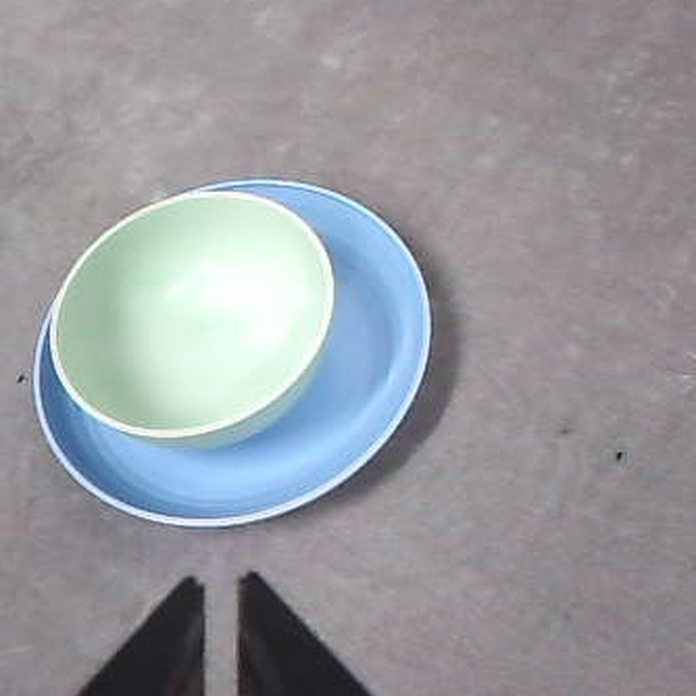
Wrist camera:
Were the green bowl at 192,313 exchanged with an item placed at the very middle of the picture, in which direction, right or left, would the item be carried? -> left
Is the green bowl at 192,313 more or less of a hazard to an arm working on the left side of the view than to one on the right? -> more
